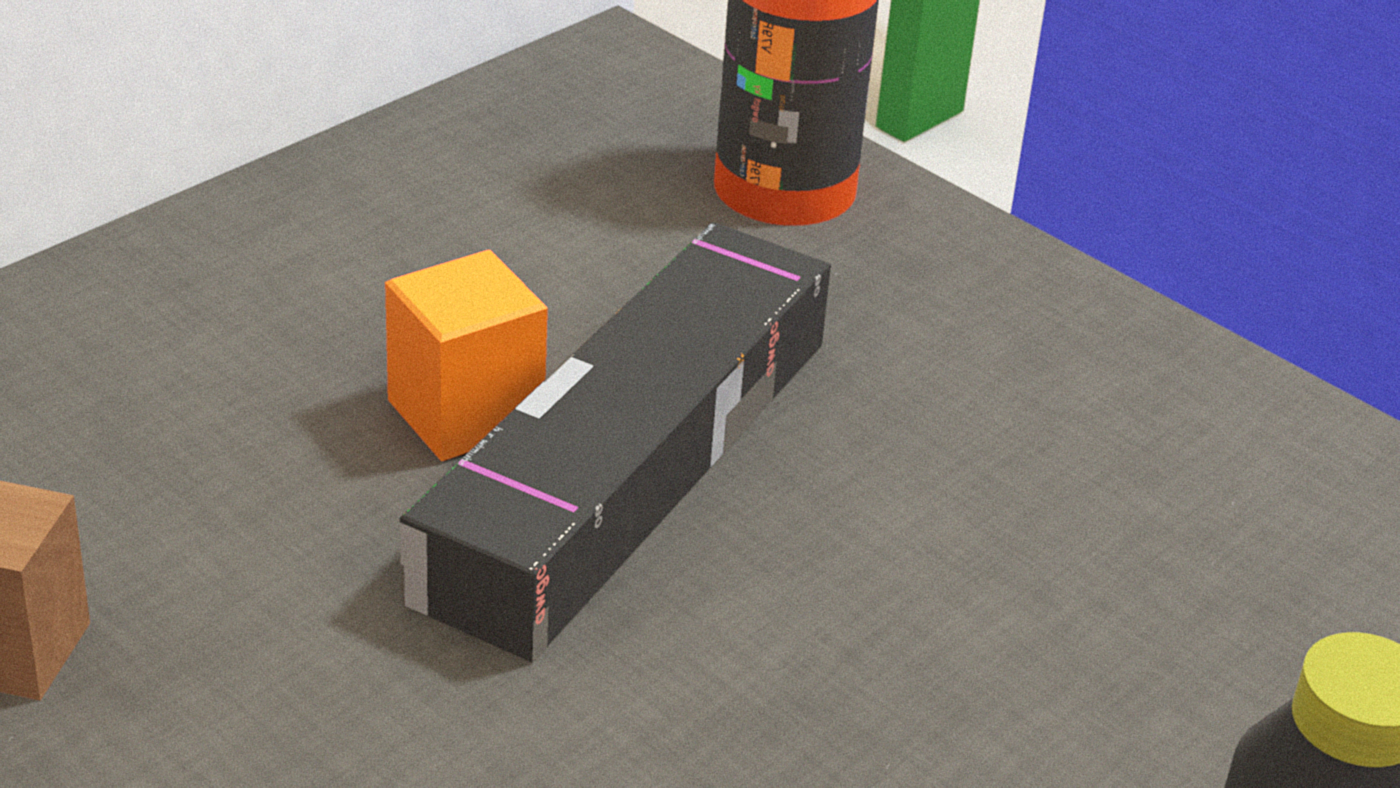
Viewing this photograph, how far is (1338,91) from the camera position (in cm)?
117.4

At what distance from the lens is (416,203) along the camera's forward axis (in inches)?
34.38

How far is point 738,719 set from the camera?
674 mm

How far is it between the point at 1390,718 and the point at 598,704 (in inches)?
9.17

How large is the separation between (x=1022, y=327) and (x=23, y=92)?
34.9cm

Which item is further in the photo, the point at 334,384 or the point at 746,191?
the point at 746,191

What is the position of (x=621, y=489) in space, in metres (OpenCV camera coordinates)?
(-0.023, 0.028, 0.700)

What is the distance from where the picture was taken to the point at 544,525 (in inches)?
26.81

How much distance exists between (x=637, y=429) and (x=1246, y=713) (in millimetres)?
196

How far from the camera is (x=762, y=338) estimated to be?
30.01 inches

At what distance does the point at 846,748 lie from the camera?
2.189ft

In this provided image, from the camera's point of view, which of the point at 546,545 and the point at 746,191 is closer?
the point at 546,545

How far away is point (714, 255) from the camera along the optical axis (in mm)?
795

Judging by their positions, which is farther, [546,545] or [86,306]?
[86,306]

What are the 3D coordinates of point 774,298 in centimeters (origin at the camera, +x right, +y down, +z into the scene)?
(2.4, -3.1, 77.7)

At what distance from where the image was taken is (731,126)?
2.838 feet

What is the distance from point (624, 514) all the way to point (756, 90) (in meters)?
0.203
